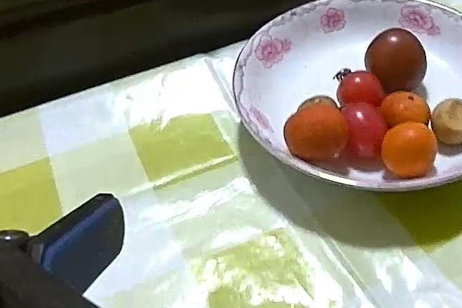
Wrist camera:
(1) The dark red tomato near x=396, y=58 or the tan round fruit near x=454, y=120, which is larger in reality?
Solution: The dark red tomato.
(2) Should the tan round fruit near x=454, y=120 be slid right or left to be centred horizontally, assuming the camera doesn't move?
Solution: Left.
(3) Up or down in the image: which way must the dark red tomato near x=396, y=58 move to reach the tan round fruit near x=454, y=120?
Solution: Down.
